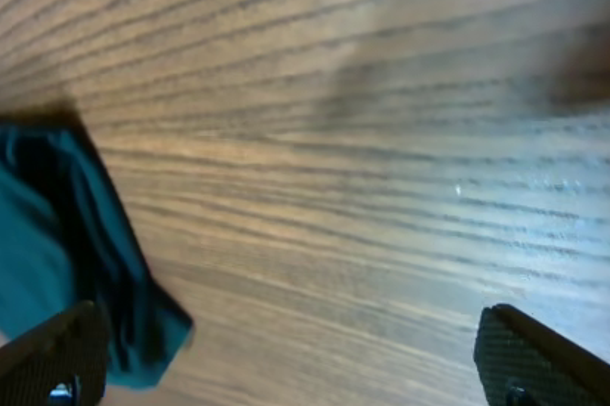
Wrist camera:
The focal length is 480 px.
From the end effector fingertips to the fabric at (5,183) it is nineteen centimetres.
